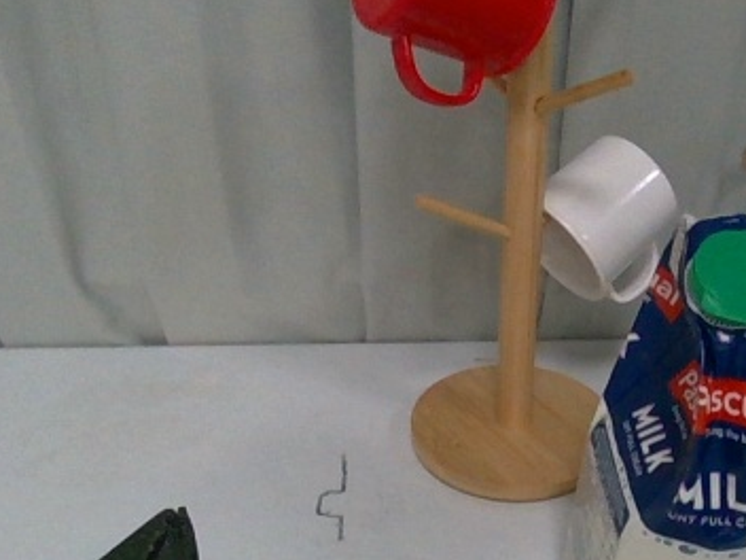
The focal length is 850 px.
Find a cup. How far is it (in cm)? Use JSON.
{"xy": [611, 211], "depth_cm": 44.8}
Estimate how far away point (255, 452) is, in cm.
51.4
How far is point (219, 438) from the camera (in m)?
0.526
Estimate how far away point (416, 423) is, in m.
0.515
